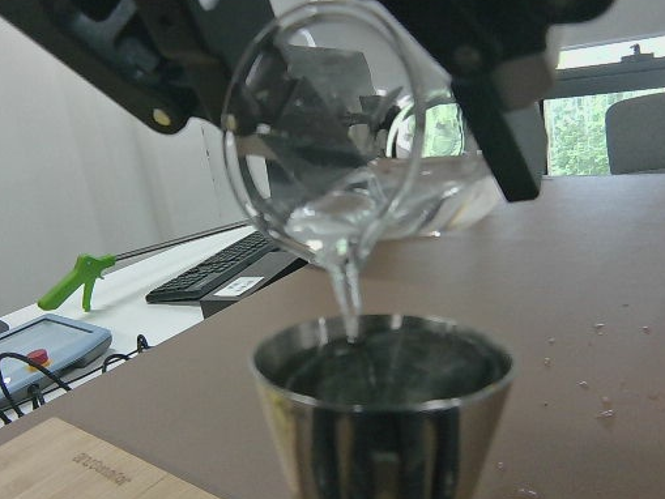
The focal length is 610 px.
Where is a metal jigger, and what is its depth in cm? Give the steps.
Location: (379, 473)
Opposite edges: (272, 429), (493, 429)
Span in pixels = 493 - 272 = 221 px
True span: about 3.9 cm
Distance from the camera = focal length * true span / span in pixels = 610 * 3.9 / 221 = 10.8 cm
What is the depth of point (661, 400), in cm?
46.1
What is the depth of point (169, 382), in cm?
62.2
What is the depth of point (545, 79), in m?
0.126
